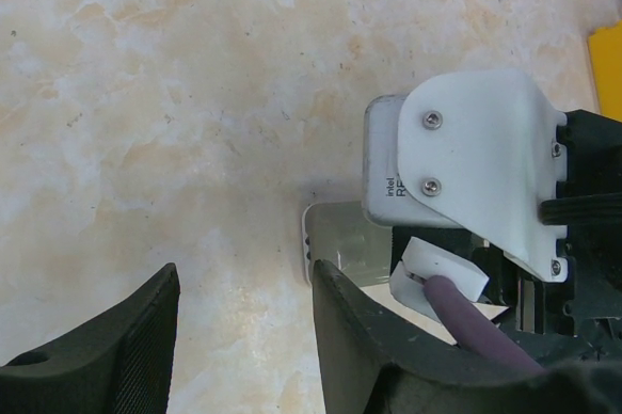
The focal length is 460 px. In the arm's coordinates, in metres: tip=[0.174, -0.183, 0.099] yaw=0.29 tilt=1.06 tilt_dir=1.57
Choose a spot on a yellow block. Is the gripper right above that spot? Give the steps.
Yellow block: pixel (612, 41)
Going straight down, the gripper lands at: (169, 270)
Error right in the image ≈ 0.381 m
Error up in the image ≈ 0.195 m
Image right, in the arm's axes = (cos(yaw), sin(yaw)) = (cos(0.29), sin(0.29)) = (0.958, 0.286)
Image up, in the arm's axes = (-sin(yaw), cos(yaw)) = (-0.286, 0.958)
Move = error right × image right + error up × image up = 0.381 × (0.958, 0.286) + 0.195 × (-0.286, 0.958) = (0.309, 0.296) m
Target = tip + move = (0.174, -0.183) + (0.309, 0.296) = (0.483, 0.113) m
Distance to move = √(0.309² + 0.296²) = 0.428 m
Lined up (within 0.02 m)? 0.428 ≥ 0.02, so no
